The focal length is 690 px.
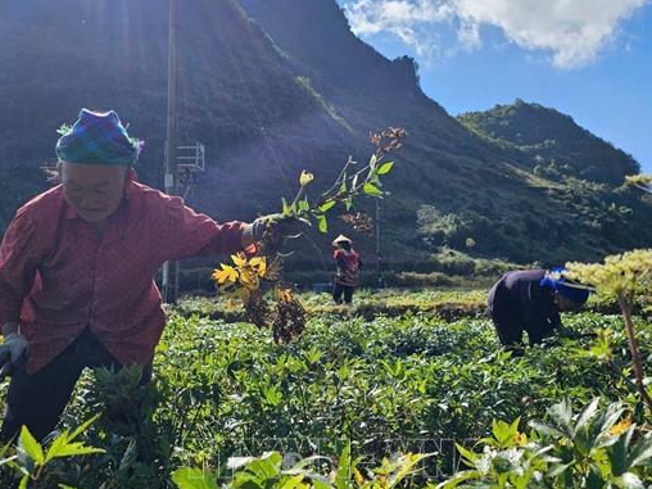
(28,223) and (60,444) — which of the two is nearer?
(60,444)

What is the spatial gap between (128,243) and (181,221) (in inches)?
10.2

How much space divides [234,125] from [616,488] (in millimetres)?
54528

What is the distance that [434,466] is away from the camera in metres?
2.69

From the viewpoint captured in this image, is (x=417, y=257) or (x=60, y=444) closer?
(x=60, y=444)

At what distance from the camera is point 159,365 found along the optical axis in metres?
4.36

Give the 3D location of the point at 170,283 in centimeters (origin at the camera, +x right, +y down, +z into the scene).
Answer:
(-463, 114, 2051)

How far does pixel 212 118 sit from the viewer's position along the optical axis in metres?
54.0

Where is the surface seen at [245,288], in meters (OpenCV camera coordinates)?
(-0.35, 0.19, 3.01)

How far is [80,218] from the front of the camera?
10.4 ft

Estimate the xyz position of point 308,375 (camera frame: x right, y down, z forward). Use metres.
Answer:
(-0.09, 0.72, 3.77)

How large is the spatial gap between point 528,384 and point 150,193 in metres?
2.00

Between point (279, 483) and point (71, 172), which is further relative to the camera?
point (71, 172)

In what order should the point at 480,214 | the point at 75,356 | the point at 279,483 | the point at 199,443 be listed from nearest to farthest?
the point at 279,483, the point at 199,443, the point at 75,356, the point at 480,214

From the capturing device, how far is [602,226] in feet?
237

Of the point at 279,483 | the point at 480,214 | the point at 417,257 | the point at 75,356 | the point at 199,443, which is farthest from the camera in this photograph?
the point at 480,214

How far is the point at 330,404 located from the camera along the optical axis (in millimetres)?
2864

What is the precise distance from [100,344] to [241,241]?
85 centimetres

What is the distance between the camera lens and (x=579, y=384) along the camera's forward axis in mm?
3216

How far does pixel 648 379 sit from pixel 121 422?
170cm

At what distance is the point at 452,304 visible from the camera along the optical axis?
14593 millimetres

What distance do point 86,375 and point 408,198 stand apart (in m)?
57.6

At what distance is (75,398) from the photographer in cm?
340
